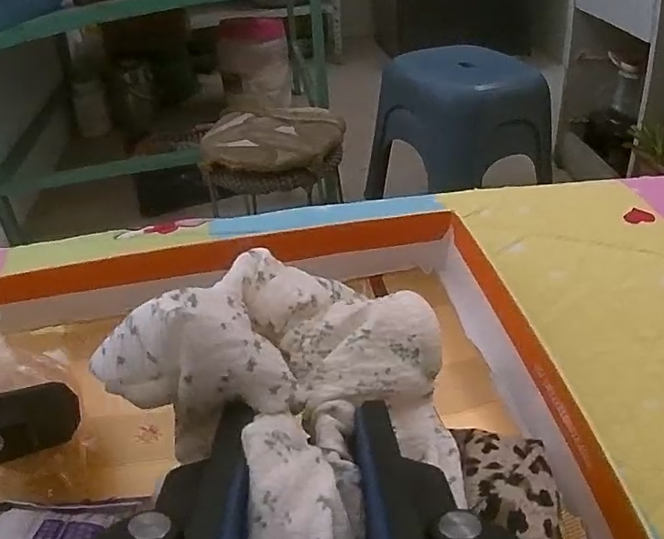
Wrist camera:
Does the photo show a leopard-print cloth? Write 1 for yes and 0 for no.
1
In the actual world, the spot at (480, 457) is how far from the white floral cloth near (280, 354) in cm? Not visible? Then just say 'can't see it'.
Approx. 5.4 centimeters
